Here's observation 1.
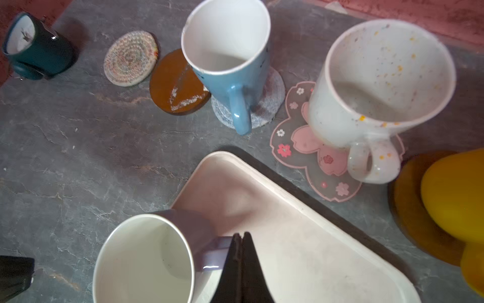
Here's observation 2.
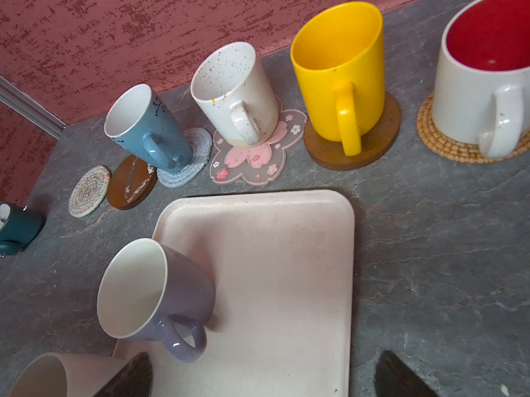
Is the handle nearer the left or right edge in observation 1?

right

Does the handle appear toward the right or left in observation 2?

right

